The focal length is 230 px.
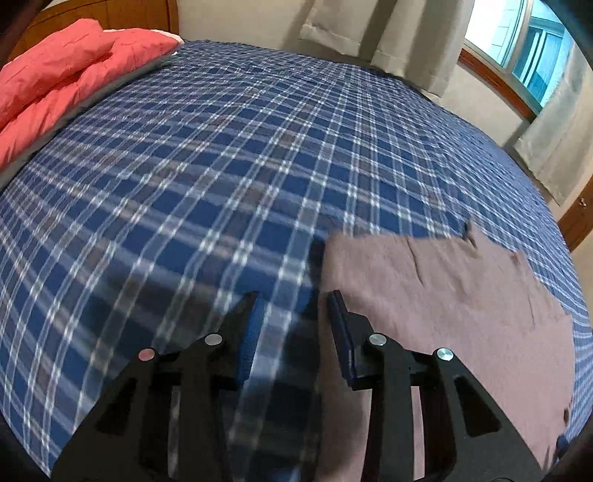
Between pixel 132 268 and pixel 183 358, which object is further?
pixel 132 268

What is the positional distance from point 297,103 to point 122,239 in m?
0.295

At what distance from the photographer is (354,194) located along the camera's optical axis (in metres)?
0.194

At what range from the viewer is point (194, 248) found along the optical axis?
132 millimetres

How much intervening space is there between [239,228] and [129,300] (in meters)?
0.086

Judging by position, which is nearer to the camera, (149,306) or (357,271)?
(149,306)

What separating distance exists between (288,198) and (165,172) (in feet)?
0.360

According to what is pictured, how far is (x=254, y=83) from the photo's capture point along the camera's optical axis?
0.331 metres

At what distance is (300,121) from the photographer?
261 mm

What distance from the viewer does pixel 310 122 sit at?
26.4 centimetres

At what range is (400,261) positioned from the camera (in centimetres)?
15.1

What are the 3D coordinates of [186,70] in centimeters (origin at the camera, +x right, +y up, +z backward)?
(-24.9, 37.9, -36.2)

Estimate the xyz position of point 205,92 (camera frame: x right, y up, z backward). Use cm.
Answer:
(-14.5, 23.1, -28.3)

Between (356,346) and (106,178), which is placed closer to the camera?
(356,346)

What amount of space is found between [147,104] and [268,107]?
0.191 meters

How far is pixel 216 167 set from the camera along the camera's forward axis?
0.180 meters

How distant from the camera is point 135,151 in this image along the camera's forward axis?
176 millimetres

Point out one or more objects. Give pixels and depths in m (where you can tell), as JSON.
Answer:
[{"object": "sweater", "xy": [426, 297], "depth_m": 0.136}, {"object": "window", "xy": [526, 48]}, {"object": "coral-red folded quilt", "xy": [55, 74]}, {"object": "bed cover", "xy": [222, 167], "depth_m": 0.181}]
